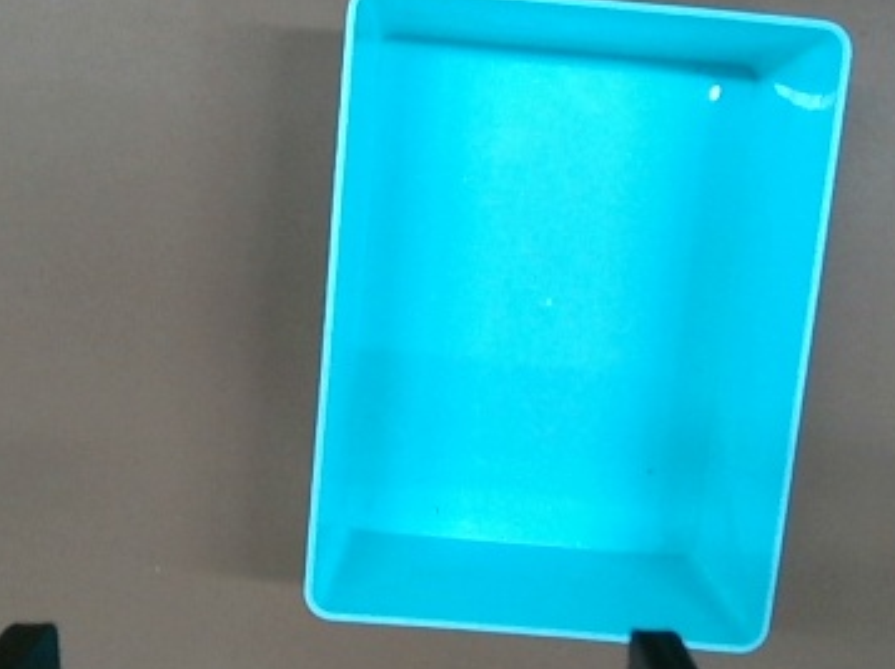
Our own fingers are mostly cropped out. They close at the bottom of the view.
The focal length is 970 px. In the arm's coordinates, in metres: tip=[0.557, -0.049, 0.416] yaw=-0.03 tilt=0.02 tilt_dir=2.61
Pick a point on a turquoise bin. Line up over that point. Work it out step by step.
Turquoise bin: pixel (562, 321)
Where the gripper would land: (404, 325)
Gap right in the image ≈ 0.094 m
Gap up in the image ≈ 0.002 m
Image right, in the arm's axes = (cos(yaw), sin(yaw)) = (cos(-0.03), sin(-0.03)) = (1.000, -0.030)
Image up, in the arm's axes = (-sin(yaw), cos(yaw)) = (0.030, 1.000)
Move = gap right · image right + gap up · image up = 0.094 · (1.000, -0.030) + 0.002 · (0.030, 1.000) = (0.094, -0.001) m
New position = tip + move = (0.557, -0.049) + (0.094, -0.001) = (0.651, -0.050) m
Length of the move = √(0.094² + (-0.001)²) = 0.094 m
Lined up before moving (within 0.02 m)? 0.094 ≥ 0.02, so no
